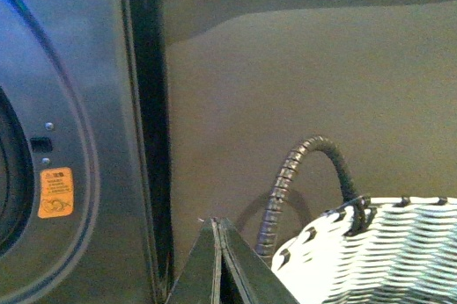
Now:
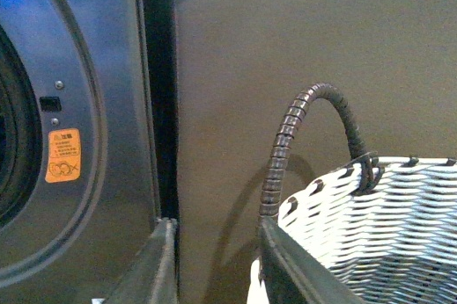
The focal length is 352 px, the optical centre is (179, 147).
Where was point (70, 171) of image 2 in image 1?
[63, 207]
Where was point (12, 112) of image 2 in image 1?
[3, 152]
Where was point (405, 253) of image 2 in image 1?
[397, 284]
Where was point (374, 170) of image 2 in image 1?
[366, 211]
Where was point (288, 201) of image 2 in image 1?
[280, 253]
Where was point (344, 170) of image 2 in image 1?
[337, 214]
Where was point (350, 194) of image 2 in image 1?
[342, 235]
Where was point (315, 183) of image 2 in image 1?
[308, 231]
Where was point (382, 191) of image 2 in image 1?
[374, 229]
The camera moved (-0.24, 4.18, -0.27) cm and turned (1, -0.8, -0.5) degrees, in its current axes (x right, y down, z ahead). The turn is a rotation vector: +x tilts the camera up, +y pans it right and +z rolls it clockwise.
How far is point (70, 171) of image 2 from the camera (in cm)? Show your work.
Match in image 1: (63, 207)
Lens distortion: small
Without the rotation = (63, 207) rotated by (-1, 0.8, 0.5) degrees = (68, 212)
Shift in y = 212 - 171 = 41 px
Pixels from centre = 212 - 147 = 65 px
Depth = (focal length × move down - pixels from centre × move ahead) / shift = (352 × 4.18 - 65 × (-0.27)) / 41 = (1471.36 - (-17.55)) / 41 = 1488.91 / 41 = 36.3 cm
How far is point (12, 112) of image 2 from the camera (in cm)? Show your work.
Match in image 1: (3, 152)
Lens distortion: small
Without the rotation = (3, 152) rotated by (-1, 0.8, 0.5) degrees = (9, 157)
Shift in y = 157 - 112 = 45 px
Pixels from centre = 157 - 147 = 10 px
Depth = (focal length × move down - pixels from centre × move ahead) / shift = (352 × 4.18 - 10 × (-0.27)) / 45 = (1471.36 - (-2.7)) / 45 = 1474.06 / 45 = 32.8 cm
